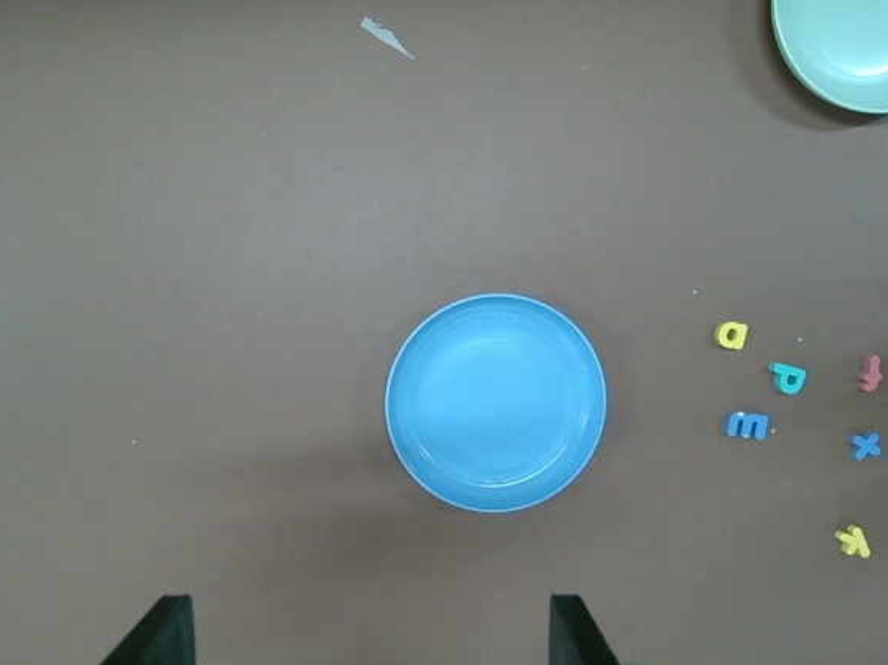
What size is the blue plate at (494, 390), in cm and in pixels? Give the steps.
True span ≈ 19.4 cm
Edge pixels: (387, 403), (605, 403)
Span in pixels = 605 - 387 = 218 px
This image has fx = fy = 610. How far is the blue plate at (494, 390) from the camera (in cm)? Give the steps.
Distance from the camera = focal length × true span / span in pixels = 610 × 19.4 / 218 = 54.3 cm
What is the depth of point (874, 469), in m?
0.571
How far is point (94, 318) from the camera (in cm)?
54.5
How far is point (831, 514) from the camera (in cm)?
57.6
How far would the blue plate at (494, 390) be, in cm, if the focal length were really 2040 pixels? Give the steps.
Distance from the camera = focal length × true span / span in pixels = 2040 × 19.4 / 218 = 181.5 cm
